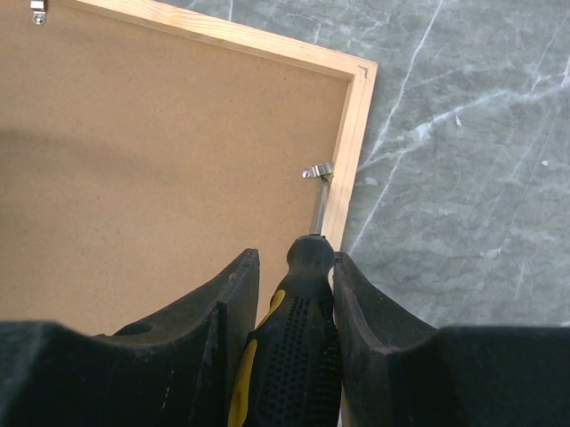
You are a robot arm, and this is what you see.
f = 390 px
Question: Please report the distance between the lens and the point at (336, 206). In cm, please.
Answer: 26.2 cm

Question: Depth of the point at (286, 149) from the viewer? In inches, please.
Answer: 10.4 in

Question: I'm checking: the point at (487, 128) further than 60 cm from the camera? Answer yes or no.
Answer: No

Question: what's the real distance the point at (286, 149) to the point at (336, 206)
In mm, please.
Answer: 52 mm

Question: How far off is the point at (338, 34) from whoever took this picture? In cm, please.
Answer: 28.5 cm

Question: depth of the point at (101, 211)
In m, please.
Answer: 0.252 m

